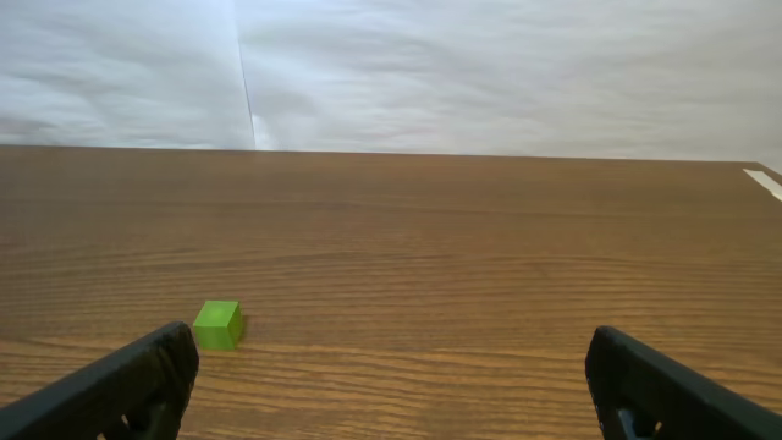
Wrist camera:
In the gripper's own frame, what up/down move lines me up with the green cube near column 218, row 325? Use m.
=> down by 0.137 metres
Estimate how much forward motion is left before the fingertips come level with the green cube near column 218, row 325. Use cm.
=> approx. 15.4 centimetres
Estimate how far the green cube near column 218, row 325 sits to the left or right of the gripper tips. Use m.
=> left by 0.133 metres
